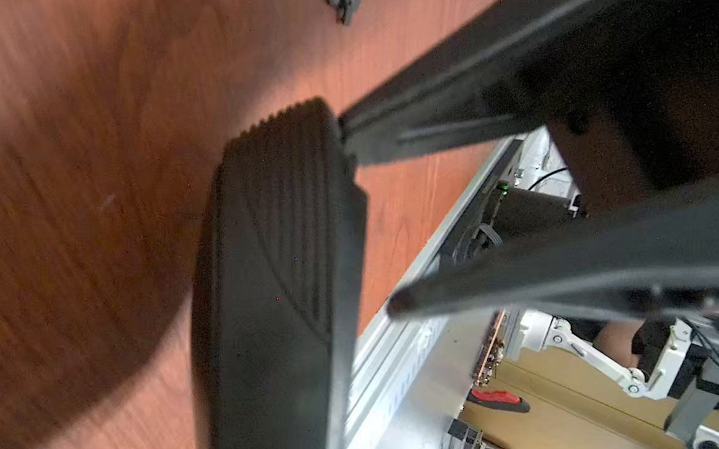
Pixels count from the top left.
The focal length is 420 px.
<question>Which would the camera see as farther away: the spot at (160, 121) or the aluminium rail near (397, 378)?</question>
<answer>the aluminium rail near (397, 378)</answer>
